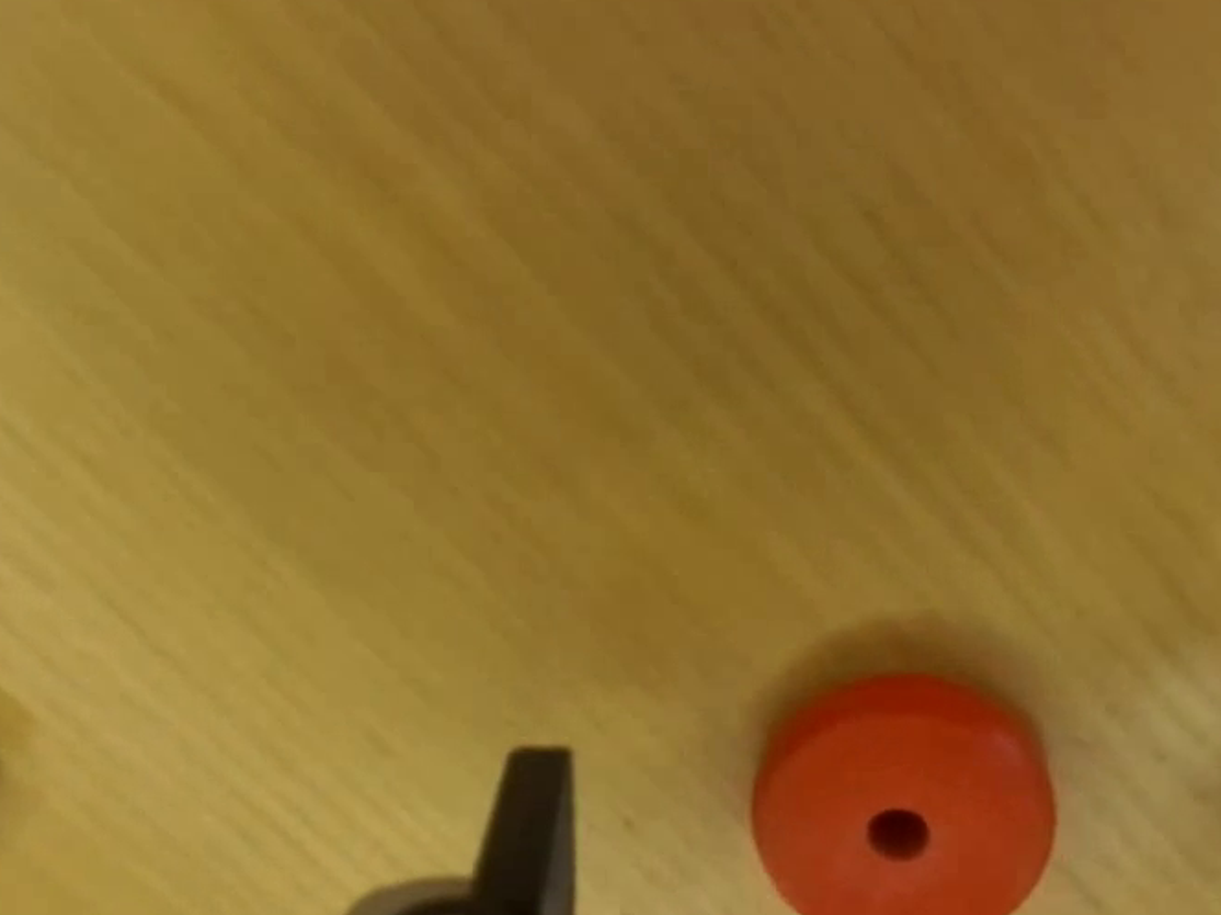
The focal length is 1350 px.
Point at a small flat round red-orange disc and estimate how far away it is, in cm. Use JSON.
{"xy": [905, 787], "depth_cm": 16.3}
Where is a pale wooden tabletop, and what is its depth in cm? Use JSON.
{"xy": [642, 348], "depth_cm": 15.4}
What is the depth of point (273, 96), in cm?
14.8
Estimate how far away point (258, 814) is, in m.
0.191
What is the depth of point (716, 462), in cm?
15.9
